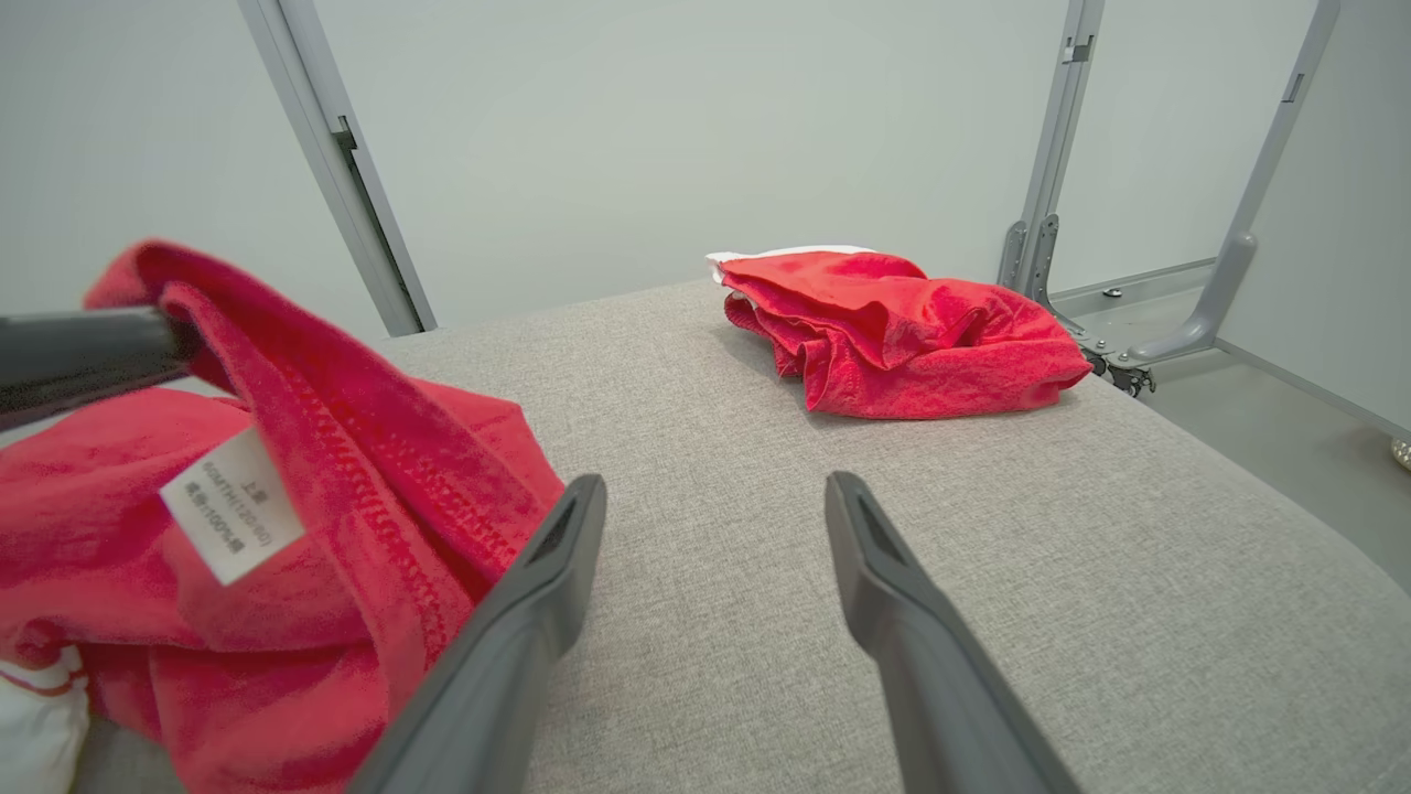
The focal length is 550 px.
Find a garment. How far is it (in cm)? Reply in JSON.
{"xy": [908, 345], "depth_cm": 26.4}
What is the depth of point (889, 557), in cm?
8.3
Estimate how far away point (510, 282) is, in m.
0.77
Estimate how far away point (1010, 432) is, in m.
0.27
